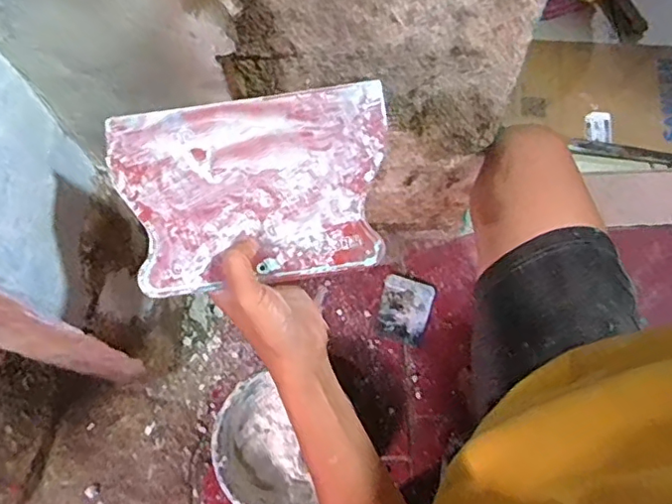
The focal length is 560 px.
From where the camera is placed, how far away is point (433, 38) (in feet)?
1.729

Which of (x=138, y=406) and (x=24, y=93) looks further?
(x=138, y=406)

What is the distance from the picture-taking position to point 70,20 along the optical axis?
433 mm

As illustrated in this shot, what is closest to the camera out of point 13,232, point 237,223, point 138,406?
point 237,223

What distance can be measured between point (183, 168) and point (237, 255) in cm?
8.7

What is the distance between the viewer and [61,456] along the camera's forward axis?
0.831 m

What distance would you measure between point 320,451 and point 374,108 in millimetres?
256

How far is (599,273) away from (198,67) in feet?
1.512

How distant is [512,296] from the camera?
0.628m

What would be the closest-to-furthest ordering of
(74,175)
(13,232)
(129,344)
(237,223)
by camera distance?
(237,223)
(13,232)
(74,175)
(129,344)

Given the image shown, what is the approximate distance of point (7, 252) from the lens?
1.509 ft

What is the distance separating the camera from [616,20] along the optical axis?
1176 mm

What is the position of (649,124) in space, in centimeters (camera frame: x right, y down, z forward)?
(64.1, -26.1, 114.8)

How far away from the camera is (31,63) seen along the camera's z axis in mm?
468

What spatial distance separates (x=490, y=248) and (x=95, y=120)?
434 mm

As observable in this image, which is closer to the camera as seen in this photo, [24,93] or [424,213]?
[24,93]

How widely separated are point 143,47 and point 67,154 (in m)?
0.158

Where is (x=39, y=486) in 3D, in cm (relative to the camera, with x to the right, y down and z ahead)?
(-43.2, 34.2, 81.8)

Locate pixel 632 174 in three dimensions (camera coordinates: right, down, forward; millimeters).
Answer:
(523, -137, 990)

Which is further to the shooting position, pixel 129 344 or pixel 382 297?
pixel 382 297

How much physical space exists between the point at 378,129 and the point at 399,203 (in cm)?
41.2

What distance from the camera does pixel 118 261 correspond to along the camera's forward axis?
0.642 meters

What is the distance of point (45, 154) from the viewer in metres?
0.509
